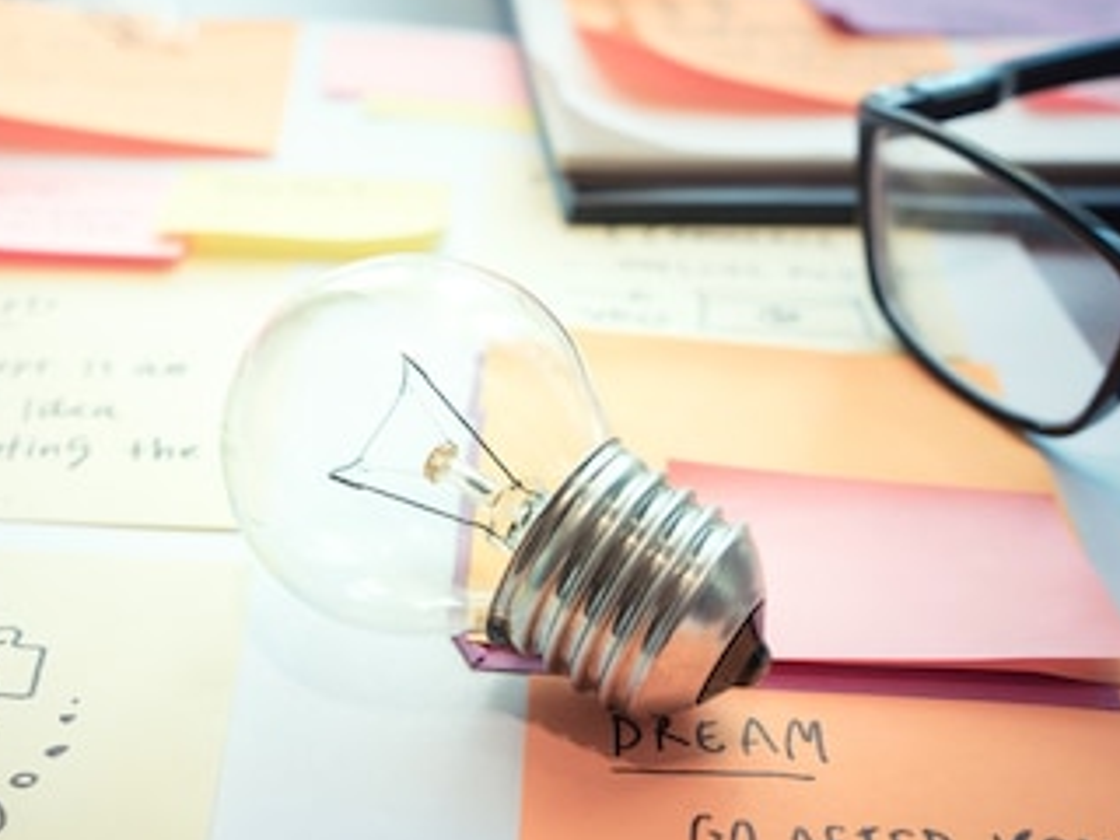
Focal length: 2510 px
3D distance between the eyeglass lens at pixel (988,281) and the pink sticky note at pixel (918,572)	74 millimeters
